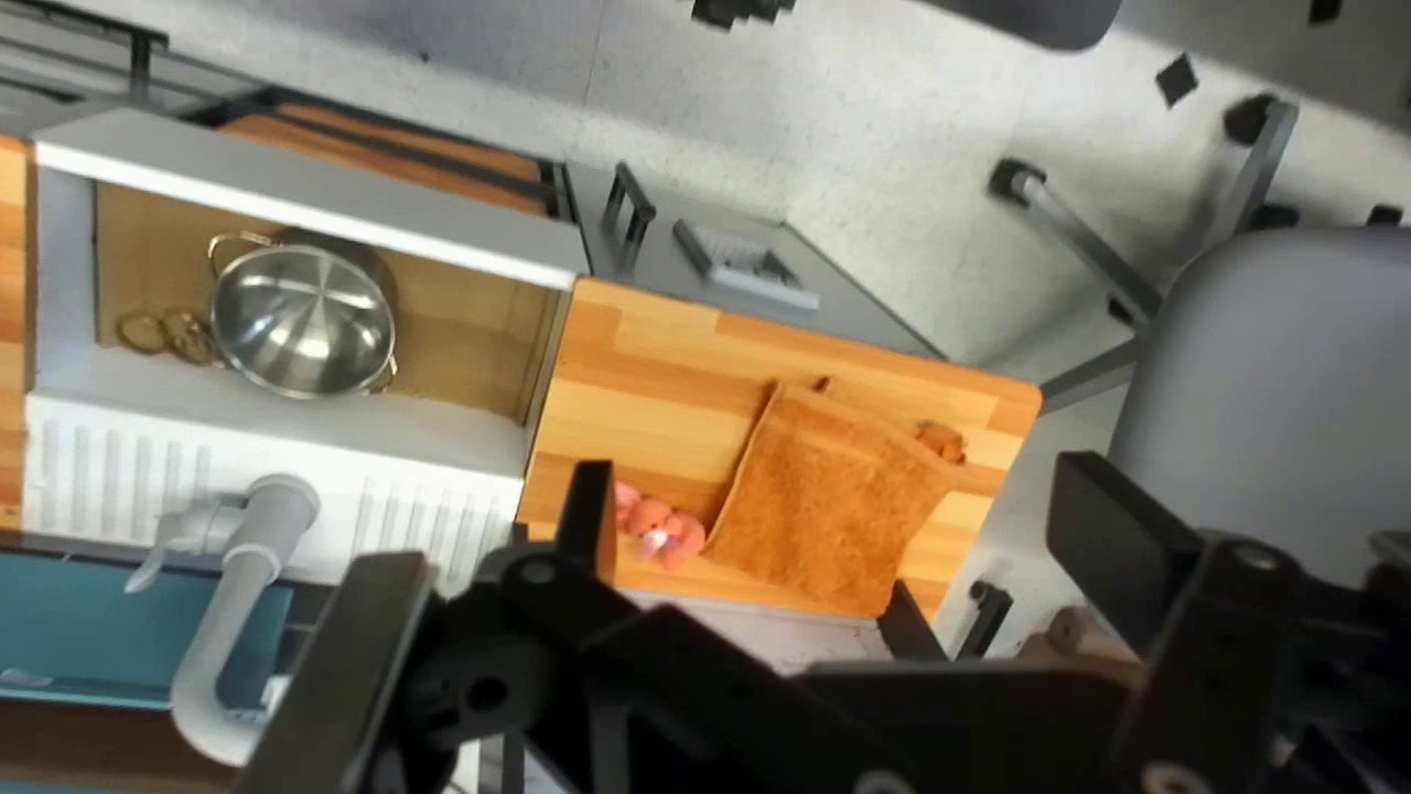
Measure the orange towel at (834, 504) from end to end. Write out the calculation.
Actual size ≈ 15.4 cm
Edges: (799, 592), (871, 416)
Size in pixels = √((871 − 799)² + (592 − 416)²) = 190 px
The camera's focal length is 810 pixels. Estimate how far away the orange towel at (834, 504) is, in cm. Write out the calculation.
Depth = focal length × actual size / size in pixels = 810 × 15.4 / 190 = 65.7 cm
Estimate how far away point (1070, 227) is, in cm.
113.8
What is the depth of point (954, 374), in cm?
63.3
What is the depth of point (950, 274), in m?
1.271
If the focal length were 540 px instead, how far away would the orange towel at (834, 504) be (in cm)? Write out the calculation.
Depth = focal length × actual size / size in pixels = 540 × 15.4 / 190 = 43.8 cm
